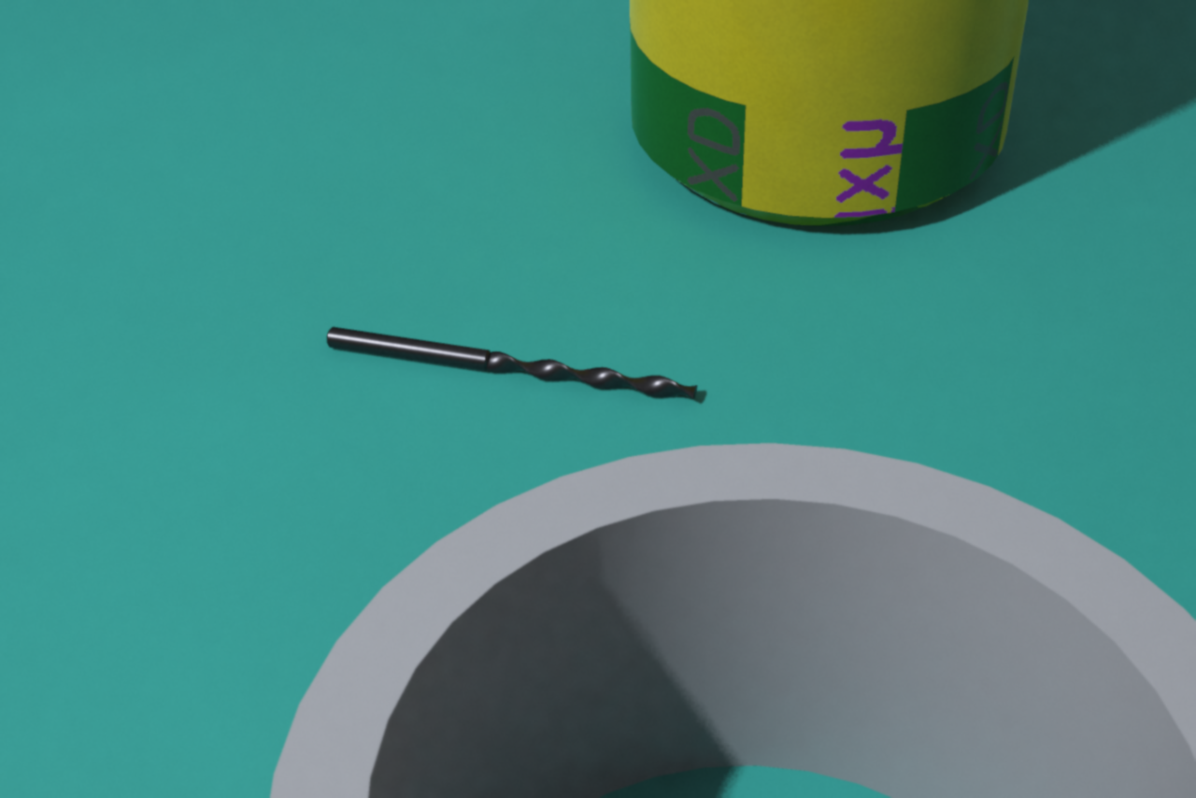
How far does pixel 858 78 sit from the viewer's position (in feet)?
0.88

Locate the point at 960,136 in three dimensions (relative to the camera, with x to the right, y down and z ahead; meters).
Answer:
(0.065, -0.047, 0.282)

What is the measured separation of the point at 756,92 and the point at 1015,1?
48mm

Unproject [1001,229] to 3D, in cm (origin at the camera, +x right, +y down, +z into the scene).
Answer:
(7.5, -3.2, 29.1)

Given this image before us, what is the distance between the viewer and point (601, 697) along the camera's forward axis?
0.19 m

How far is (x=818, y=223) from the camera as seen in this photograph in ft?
0.96

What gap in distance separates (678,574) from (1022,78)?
19.8 cm

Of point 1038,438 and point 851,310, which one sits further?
point 851,310

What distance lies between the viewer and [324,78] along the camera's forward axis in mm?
341

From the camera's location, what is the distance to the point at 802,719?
194 mm

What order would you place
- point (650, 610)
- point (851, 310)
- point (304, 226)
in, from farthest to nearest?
point (304, 226) > point (851, 310) > point (650, 610)

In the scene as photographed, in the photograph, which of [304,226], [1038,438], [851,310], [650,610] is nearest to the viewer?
[650,610]

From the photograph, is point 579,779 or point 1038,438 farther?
point 1038,438

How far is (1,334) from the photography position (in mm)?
275

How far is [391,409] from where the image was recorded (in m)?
0.26

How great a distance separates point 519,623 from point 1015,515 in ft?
0.18

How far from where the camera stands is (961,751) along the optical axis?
184 mm

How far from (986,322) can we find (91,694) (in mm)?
157

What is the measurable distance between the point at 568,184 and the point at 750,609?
144 millimetres

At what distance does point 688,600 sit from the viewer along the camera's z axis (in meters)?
0.18

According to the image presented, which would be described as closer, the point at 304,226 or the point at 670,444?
the point at 670,444

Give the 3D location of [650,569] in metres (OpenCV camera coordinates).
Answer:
(0.006, 0.019, 0.175)

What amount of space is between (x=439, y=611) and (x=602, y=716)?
0.04m
